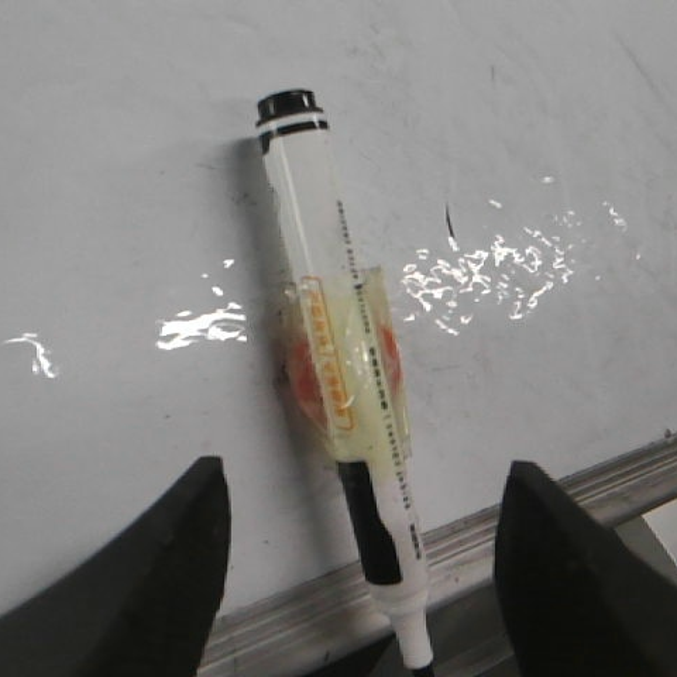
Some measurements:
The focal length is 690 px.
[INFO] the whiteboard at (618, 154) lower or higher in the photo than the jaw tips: higher
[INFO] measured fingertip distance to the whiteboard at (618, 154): 14.8 centimetres
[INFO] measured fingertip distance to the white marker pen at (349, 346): 4.2 centimetres
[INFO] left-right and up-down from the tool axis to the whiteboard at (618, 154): 7.8 centimetres right / 4.1 centimetres up
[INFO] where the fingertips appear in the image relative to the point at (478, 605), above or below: above
